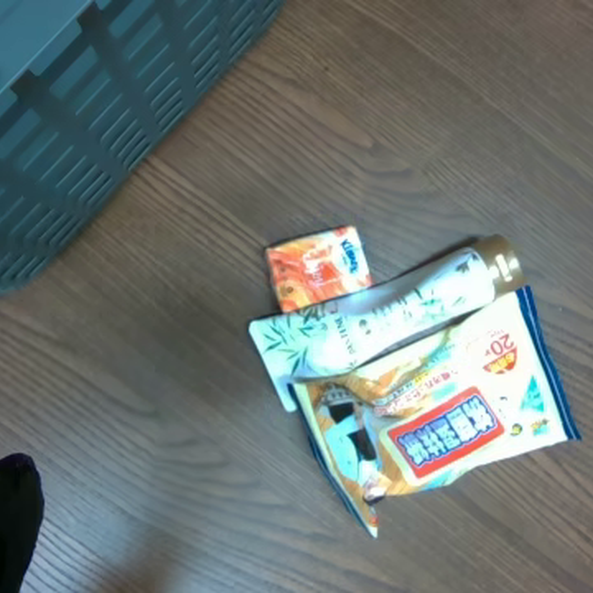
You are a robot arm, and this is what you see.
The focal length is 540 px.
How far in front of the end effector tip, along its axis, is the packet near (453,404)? about 271 millimetres
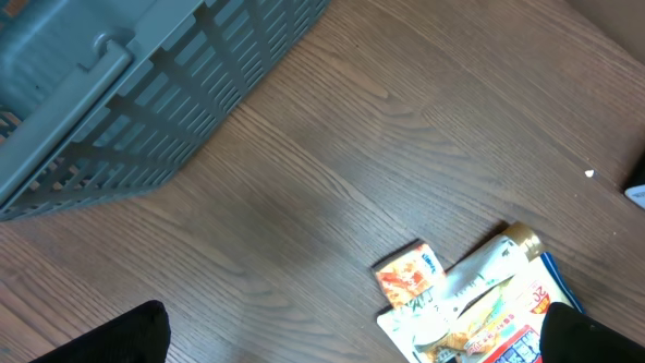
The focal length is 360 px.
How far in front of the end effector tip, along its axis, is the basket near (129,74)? about 131 millimetres
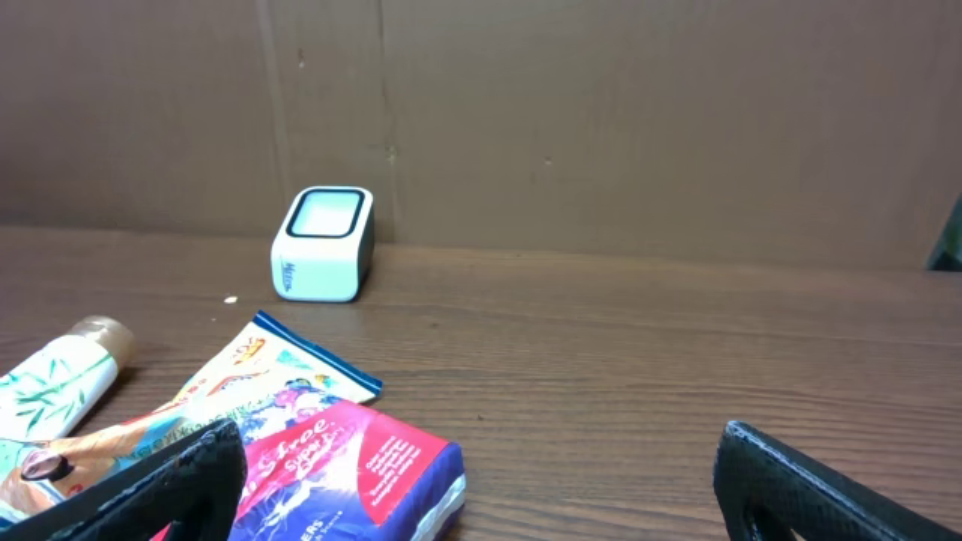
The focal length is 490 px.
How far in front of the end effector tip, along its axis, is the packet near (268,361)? about 218 millimetres
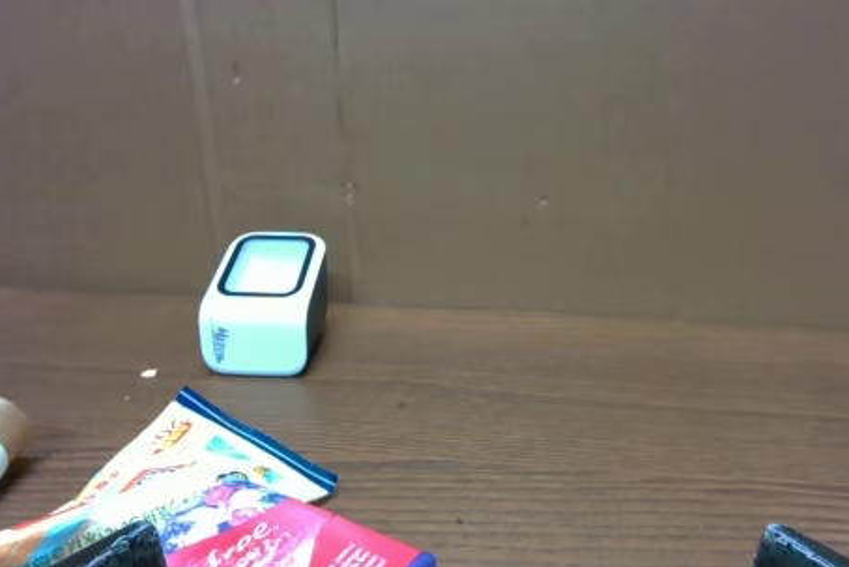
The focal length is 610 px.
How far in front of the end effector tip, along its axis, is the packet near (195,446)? about 223 millimetres
